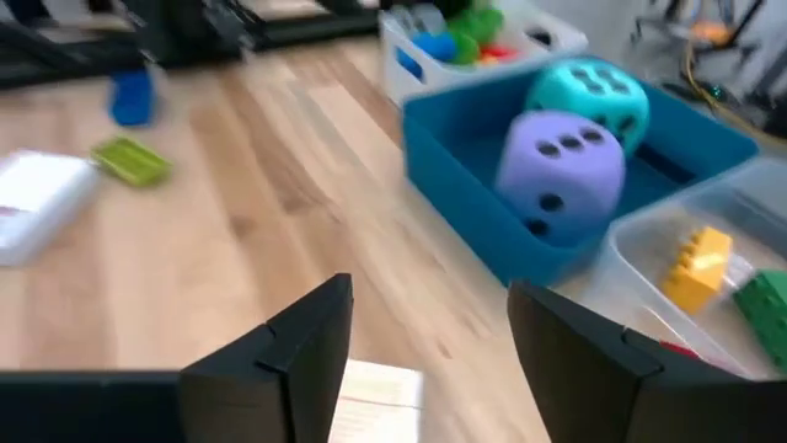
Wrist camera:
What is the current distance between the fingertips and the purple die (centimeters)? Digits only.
19.4
